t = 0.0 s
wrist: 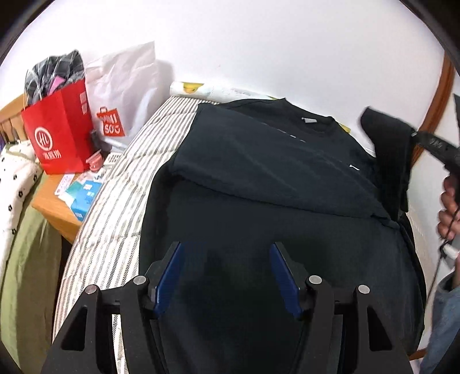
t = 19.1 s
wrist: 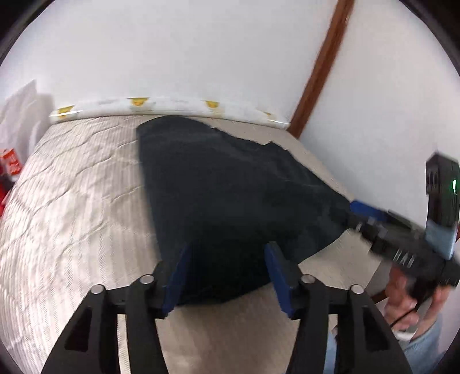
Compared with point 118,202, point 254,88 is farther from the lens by 34.0 cm.
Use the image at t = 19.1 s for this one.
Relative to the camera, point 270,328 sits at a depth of 15.2 cm.
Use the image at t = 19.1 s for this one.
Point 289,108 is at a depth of 66.9 cm.
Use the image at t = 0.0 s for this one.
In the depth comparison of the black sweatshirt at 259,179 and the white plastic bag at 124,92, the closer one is the black sweatshirt.
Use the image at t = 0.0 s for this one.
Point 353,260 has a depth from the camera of 18.7 cm.
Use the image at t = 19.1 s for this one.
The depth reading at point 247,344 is 13.5 cm.
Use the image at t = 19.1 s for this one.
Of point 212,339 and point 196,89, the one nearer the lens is point 212,339.
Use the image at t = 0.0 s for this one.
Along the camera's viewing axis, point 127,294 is 6.0 cm out.
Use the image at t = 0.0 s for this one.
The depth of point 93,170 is 39.6 cm.
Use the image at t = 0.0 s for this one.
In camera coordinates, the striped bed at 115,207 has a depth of 18.3 cm.
